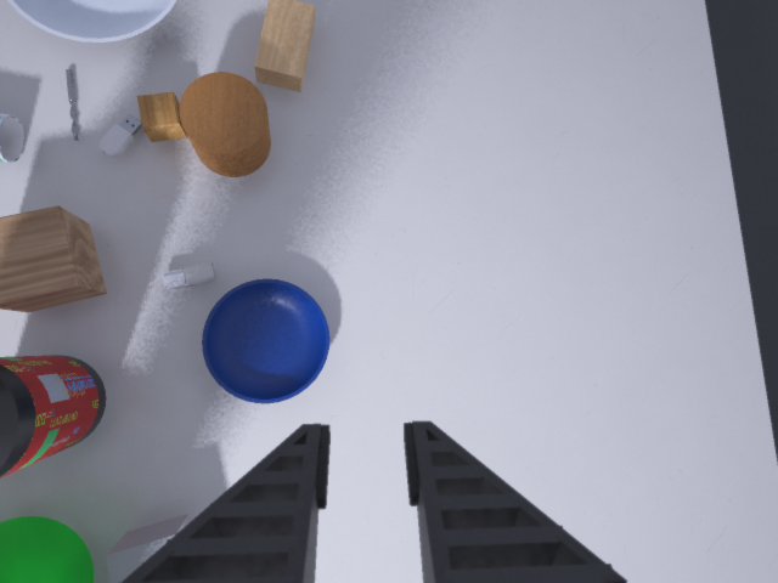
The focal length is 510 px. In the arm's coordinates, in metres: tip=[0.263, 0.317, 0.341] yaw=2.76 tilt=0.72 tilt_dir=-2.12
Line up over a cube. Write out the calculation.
Cube: pixel (141, 545)
Spot straight below the gripper: (318, 374)
Gap right in the image ~ -0.114 m
Gap up in the image ~ -0.104 m
Image right, in the arm's axes = (cos(yaw), sin(yaw)) = (cos(2.76), sin(2.76)) = (-0.928, 0.372)
Image up, in the arm's axes = (-sin(yaw), cos(yaw)) = (-0.372, -0.928)
Move = gap right * image right + gap up * image up = -0.114 * (-0.928, 0.372) + (-0.104) * (-0.372, -0.928) = (0.144, 0.054) m
Goal = tip + move = (0.263, 0.317) + (0.144, 0.054) = (0.407, 0.371) m
Distance to move = sqrt(0.144**2 + 0.054**2) = 0.154 m
Lined up already (within 0.02 m)? 0.154 >= 0.02, so no
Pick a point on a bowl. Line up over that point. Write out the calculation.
Bowl: pixel (265, 341)
Spot straight below the gripper: (318, 374)
Gap right in the image ~ -0.040 m
Gap up in the image ~ 0.025 m
Image right, in the arm's axes = (cos(yaw), sin(yaw)) = (cos(2.76), sin(2.76)) = (-0.928, 0.372)
Image up, in the arm's axes = (-sin(yaw), cos(yaw)) = (-0.372, -0.928)
Move = gap right * image right + gap up * image up = -0.040 * (-0.928, 0.372) + 0.025 * (-0.372, -0.928) = (0.028, -0.038) m
Goal = tip + move = (0.263, 0.317) + (0.028, -0.038) = (0.291, 0.279) m
Distance to move = sqrt(0.028**2 + (-0.038)**2) = 0.047 m
Lined up already (within 0.02 m)? 0.047 >= 0.02, so no
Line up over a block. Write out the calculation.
Block: pixel (161, 117)
Spot straight below the gripper: (318, 374)
Gap right in the image ~ -0.114 m
Gap up in the image ~ 0.190 m
Image right, in the arm's axes = (cos(yaw), sin(yaw)) = (cos(2.76), sin(2.76)) = (-0.928, 0.372)
Image up, in the arm's axes = (-sin(yaw), cos(yaw)) = (-0.372, -0.928)
Move = gap right * image right + gap up * image up = -0.114 * (-0.928, 0.372) + 0.190 * (-0.372, -0.928) = (0.035, -0.219) m
Goal = tip + move = (0.263, 0.317) + (0.035, -0.219) = (0.298, 0.098) m
Distance to move = sqrt(0.035**2 + (-0.219)**2) = 0.222 m
Lined up already (within 0.02 m)? 0.222 >= 0.02, so no
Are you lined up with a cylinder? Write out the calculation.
Cylinder: pixel (226, 123)
Spot straight below the gripper: (318, 374)
Gap right in the image ~ -0.064 m
Gap up in the image ~ 0.177 m
Image right, in the arm's axes = (cos(yaw), sin(yaw)) = (cos(2.76), sin(2.76)) = (-0.928, 0.372)
Image up, in the arm's axes = (-sin(yaw), cos(yaw)) = (-0.372, -0.928)
Move = gap right * image right + gap up * image up = -0.064 * (-0.928, 0.372) + 0.177 * (-0.372, -0.928) = (-0.006, -0.188) m
Goal = tip + move = (0.263, 0.317) + (-0.006, -0.188) = (0.257, 0.129) m
Distance to move = sqrt((-0.006)**2 + (-0.188)**2) = 0.188 m
Lined up (within 0.02 m)? 0.188 >= 0.02, so no
